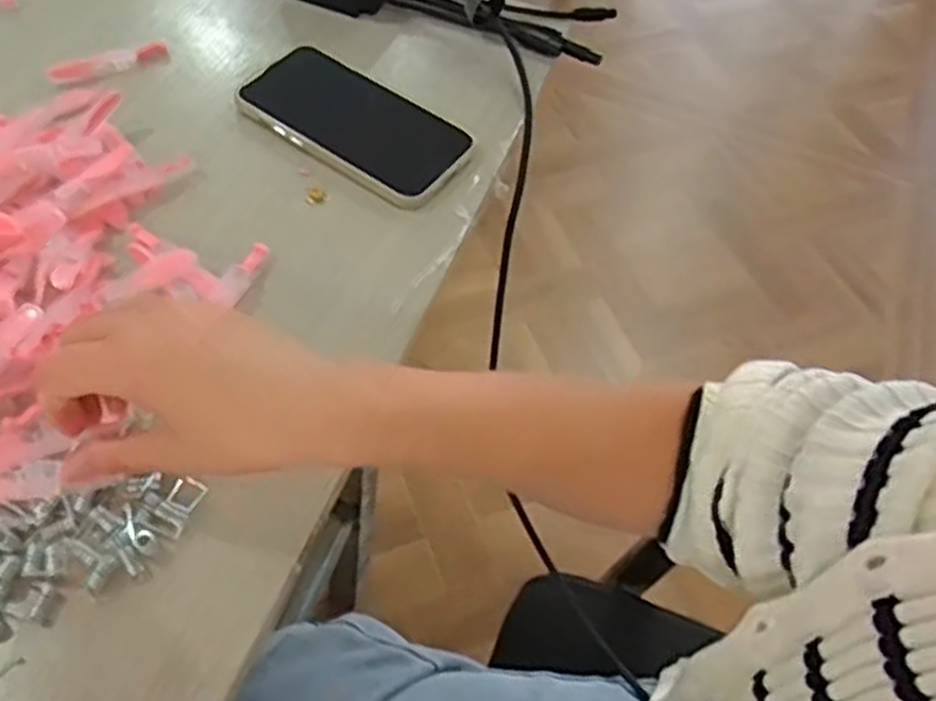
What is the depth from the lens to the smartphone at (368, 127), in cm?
53.2
